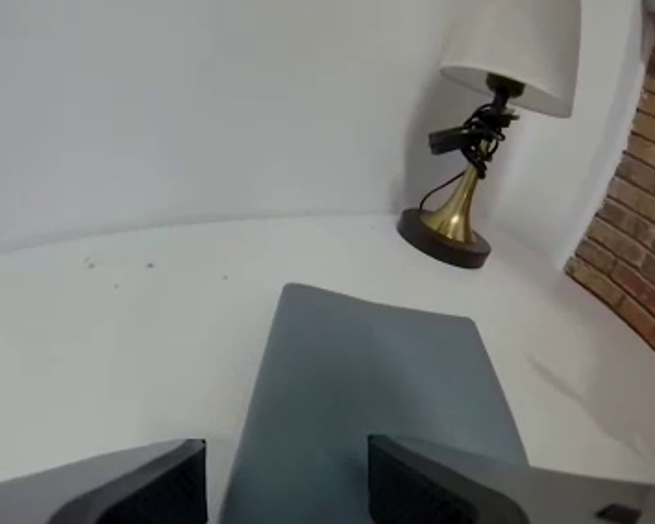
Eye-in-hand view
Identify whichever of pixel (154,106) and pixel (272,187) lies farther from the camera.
Pixel (272,187).

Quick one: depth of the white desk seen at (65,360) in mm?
Around 116 millimeters.

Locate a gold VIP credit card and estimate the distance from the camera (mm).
I can't tell, because I don't see any gold VIP credit card.

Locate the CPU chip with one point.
I can't find the CPU chip in this picture.

